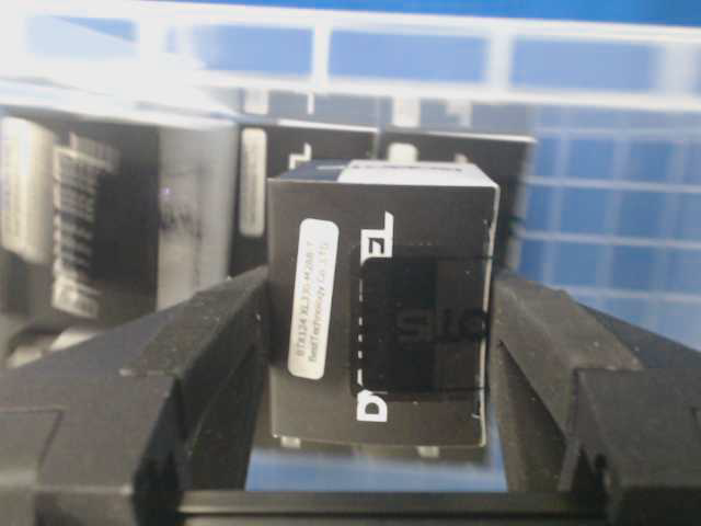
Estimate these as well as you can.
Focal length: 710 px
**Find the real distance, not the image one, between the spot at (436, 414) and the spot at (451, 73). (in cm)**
6.9 centimeters

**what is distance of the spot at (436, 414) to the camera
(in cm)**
15.0 centimeters or so.

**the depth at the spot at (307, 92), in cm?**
Around 13.8 centimeters.

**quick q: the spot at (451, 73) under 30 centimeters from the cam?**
Yes.

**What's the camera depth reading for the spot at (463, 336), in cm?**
It's 14.5 centimeters away.

